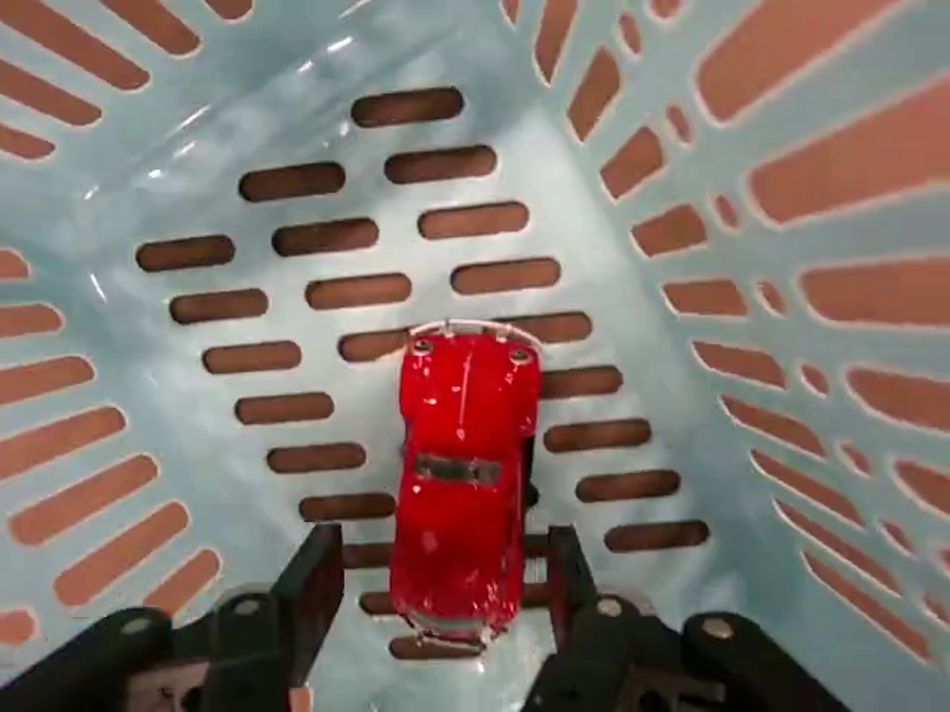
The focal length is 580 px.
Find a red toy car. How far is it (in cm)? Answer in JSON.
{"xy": [462, 484], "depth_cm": 16.7}
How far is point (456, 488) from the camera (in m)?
0.167
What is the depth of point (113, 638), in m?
0.096
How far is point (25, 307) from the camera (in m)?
0.179
